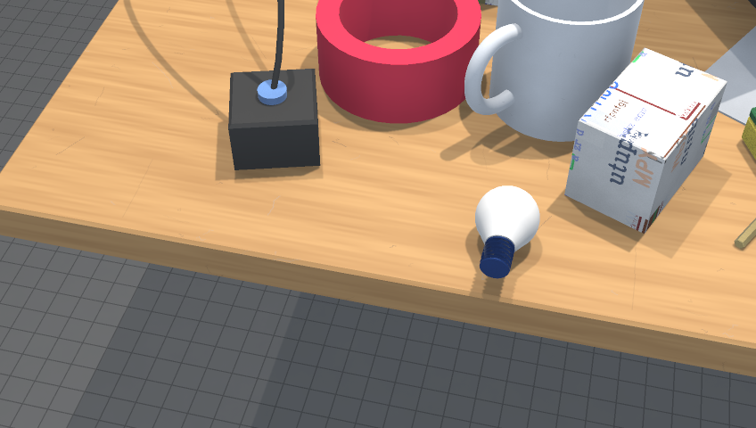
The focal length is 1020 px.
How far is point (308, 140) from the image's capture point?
60.7 cm

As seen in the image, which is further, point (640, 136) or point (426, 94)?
point (426, 94)

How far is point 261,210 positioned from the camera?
601 millimetres

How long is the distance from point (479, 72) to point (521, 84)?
0.04 m

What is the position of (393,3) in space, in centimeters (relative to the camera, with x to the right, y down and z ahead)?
(1.1, -14.3, 69.2)

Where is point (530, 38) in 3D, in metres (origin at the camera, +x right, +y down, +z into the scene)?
(0.088, -0.102, 0.592)

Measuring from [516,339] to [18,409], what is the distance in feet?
2.42

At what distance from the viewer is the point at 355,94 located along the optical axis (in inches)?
25.34

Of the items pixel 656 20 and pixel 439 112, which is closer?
pixel 439 112

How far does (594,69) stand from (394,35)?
167mm

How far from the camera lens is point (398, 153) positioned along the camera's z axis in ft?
2.08

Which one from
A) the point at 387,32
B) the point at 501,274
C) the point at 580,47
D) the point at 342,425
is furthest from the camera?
the point at 342,425

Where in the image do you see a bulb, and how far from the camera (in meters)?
[505, 226], 0.552 meters

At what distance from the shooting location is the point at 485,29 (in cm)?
71.6

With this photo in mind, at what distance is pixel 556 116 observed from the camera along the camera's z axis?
62.4 cm

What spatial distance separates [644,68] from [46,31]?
170.8cm

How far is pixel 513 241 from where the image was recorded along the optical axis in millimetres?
553

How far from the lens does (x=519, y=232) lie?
0.55 meters
